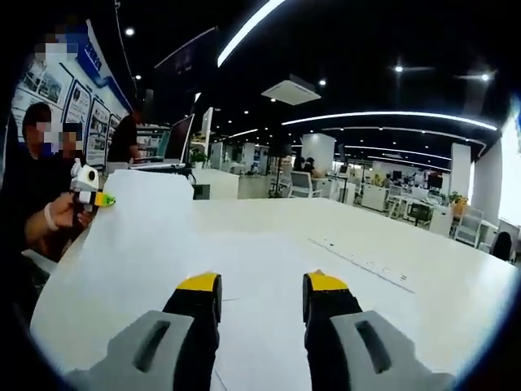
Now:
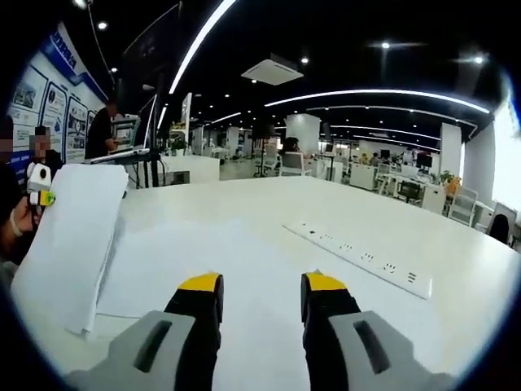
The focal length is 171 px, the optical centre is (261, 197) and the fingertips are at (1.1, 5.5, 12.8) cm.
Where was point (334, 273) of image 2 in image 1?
[335, 274]
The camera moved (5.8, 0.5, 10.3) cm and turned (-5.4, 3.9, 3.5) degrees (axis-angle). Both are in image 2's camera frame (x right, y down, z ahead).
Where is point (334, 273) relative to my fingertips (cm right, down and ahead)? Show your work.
Match in image 1: (335, 274)
Lens distortion: too large to triangulate
Depth by eye ≈ 19.2 cm
Right of the camera ≈ 9.4 cm
Down from the camera ≈ 9.8 cm
Offset = (right, down, depth) − fingertips = (9.4, 9.8, 19.2) − (1.1, 5.5, 12.8) = (8.3, 4.3, 6.4) cm
Between the fingers? no
